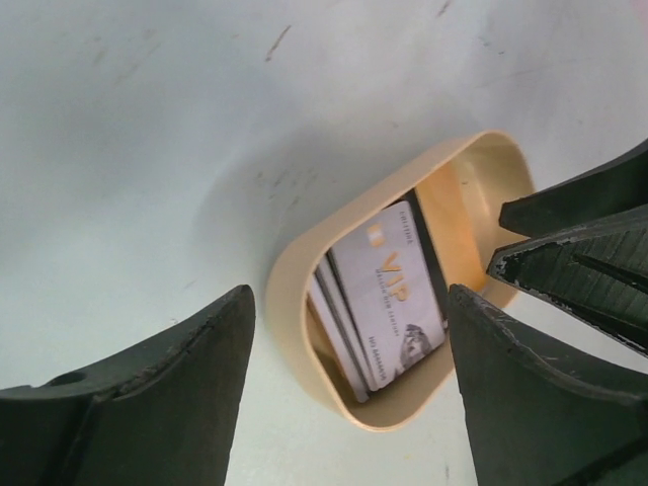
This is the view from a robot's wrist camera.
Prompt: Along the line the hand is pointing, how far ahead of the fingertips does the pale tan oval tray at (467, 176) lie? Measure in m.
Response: 0.144 m.

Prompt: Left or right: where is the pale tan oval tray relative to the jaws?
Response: Right.

